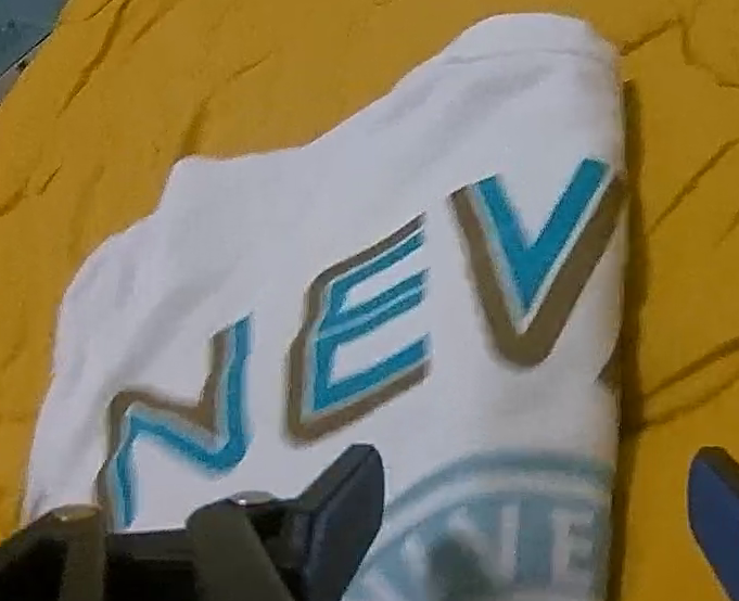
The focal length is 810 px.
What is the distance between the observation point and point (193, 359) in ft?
1.01

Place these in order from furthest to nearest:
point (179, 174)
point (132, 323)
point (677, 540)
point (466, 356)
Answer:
point (179, 174) → point (132, 323) → point (466, 356) → point (677, 540)

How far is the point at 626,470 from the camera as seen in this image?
0.21 meters

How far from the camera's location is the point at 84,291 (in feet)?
1.22

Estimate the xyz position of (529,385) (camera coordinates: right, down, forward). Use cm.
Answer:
(4.1, 2.2, 21.0)

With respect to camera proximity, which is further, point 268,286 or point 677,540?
point 268,286

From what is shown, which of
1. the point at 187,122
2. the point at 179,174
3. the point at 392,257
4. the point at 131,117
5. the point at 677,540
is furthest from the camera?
the point at 131,117

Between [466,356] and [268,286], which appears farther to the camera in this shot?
[268,286]

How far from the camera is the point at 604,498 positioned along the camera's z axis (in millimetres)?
192

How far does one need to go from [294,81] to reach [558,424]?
0.34 meters

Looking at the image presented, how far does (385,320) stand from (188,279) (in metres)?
0.12

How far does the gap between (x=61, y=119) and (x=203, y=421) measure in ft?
1.99

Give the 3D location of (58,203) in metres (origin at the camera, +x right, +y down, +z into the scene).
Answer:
(-0.247, -0.073, 0.605)

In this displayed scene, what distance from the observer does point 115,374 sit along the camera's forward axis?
1.064 ft

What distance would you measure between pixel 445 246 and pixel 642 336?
0.226ft

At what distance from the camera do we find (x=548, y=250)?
236 millimetres

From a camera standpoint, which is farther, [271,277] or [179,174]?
[179,174]

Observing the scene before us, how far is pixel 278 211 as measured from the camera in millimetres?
348

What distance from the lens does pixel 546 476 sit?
192 mm

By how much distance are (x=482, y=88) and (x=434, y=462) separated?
0.523 feet

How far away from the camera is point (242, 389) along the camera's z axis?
0.28m

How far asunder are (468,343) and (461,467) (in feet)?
0.13

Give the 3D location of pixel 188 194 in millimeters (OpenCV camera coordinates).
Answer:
(-89, -50, 386)
